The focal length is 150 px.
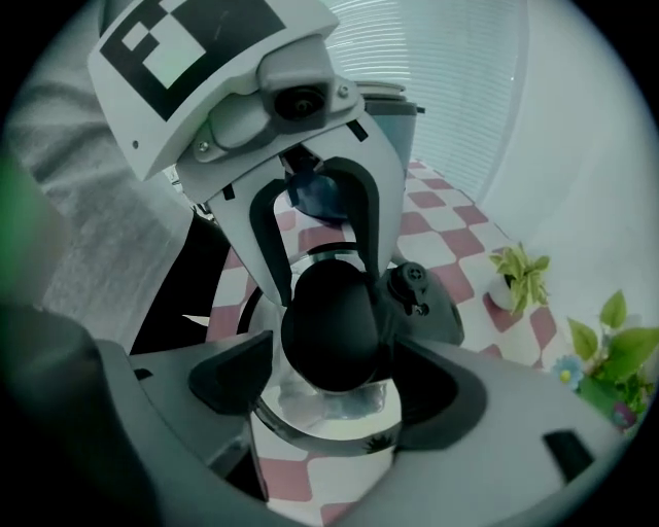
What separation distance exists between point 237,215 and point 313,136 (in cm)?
7.1

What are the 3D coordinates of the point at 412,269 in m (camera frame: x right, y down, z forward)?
(0.072, 0.007, 0.128)

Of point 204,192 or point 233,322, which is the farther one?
point 233,322

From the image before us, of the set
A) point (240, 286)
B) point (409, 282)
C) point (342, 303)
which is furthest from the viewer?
point (240, 286)

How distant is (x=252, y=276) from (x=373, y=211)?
101 millimetres

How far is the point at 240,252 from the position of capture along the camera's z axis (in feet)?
0.341

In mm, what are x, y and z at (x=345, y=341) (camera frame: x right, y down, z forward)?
(8, 42, 76)

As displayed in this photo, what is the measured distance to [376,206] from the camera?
0.335 ft

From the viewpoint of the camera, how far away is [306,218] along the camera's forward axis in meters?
0.304

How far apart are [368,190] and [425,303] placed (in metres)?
0.100

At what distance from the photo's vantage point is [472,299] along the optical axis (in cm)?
17.0

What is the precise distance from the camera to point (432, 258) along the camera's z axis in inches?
8.65

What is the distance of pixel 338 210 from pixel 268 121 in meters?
0.181

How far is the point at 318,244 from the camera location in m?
0.259

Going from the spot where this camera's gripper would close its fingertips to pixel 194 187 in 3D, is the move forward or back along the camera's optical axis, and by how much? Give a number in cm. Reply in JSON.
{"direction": "back", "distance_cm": 2.7}

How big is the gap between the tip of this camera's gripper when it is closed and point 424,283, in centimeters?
9.5

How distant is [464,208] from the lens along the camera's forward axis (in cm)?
28.7

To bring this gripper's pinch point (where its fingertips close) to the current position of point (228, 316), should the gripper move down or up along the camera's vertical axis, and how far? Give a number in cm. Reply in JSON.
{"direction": "down", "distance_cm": 2.7}

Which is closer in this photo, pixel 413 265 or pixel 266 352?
pixel 266 352

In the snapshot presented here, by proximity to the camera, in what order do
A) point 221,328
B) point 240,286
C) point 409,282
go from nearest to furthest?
point 409,282, point 221,328, point 240,286

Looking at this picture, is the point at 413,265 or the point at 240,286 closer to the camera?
the point at 413,265

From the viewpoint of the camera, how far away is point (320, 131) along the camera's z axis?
3.08 inches

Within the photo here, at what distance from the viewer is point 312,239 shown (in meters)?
0.268

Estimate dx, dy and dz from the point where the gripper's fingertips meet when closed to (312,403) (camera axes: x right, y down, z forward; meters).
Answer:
(-0.011, 0.092, 0.019)

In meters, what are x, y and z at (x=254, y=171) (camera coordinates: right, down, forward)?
(-0.048, -0.057, 0.085)

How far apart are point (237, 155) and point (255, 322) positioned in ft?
0.509

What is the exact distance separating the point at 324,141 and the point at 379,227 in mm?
68
